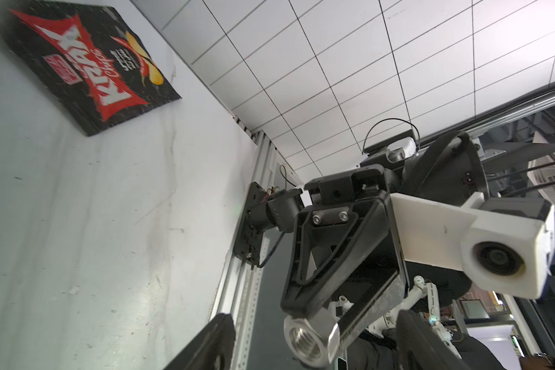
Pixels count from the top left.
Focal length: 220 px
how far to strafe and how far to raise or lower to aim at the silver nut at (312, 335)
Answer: 0.1 in right and 0.5 in down
